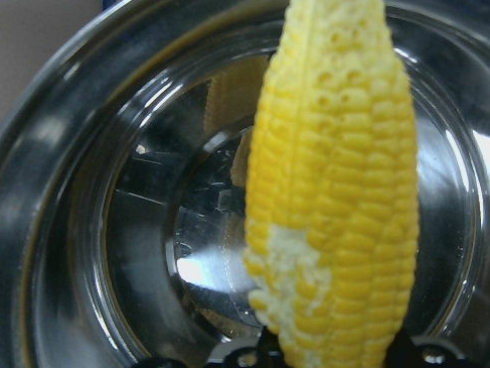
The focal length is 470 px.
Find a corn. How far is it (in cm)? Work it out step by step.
Pixel: (329, 257)
Edge pixels: (250, 156), (415, 163)
Size in pixels = sqrt((415 - 250)^2 + (163 - 156)^2) = 165 px
Actual size ≈ 3.9 cm
Depth = focal length * actual size / size in pixels = 470 * 3.9 / 165 = 11.1 cm
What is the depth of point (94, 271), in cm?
18.1
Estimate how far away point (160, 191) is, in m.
0.203
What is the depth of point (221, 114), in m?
0.200
